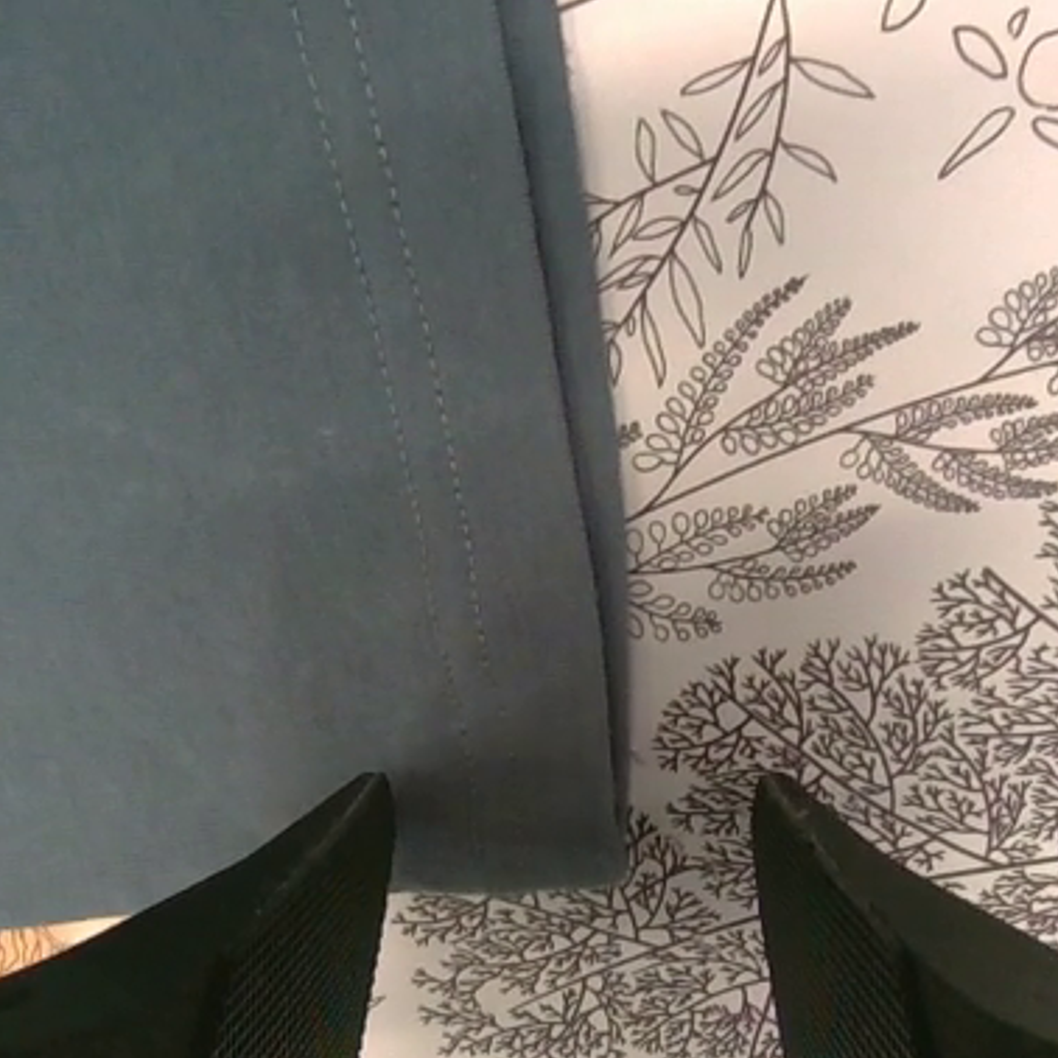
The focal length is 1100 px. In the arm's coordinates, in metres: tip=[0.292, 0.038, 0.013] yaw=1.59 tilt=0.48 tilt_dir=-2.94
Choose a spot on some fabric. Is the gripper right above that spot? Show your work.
Fabric: at (135, 480)
Spot straight below the gripper: (573, 785)
Offset right in the picture ≈ -0.055 m
Offset up in the picture ≈ 0.043 m
Picture right, in the arm's axes = (cos(yaw), sin(yaw)) = (cos(1.59), sin(1.59)) = (-0.019, 1.000)
Picture up, in the arm's axes = (-sin(yaw), cos(yaw)) = (-1.000, -0.019)
Move = offset right × picture right + offset up × picture up = -0.055 × (-0.019, 1.000) + 0.043 × (-1.000, -0.019) = (-0.042, -0.056) m
Goal = tip + move = (0.292, 0.038) + (-0.042, -0.056) = (0.250, -0.018) m
Length of the move = √((-0.042)² + (-0.056)²) = 0.070 m
Lined up (within 0.02 m)? 0.070 ≥ 0.02, so no
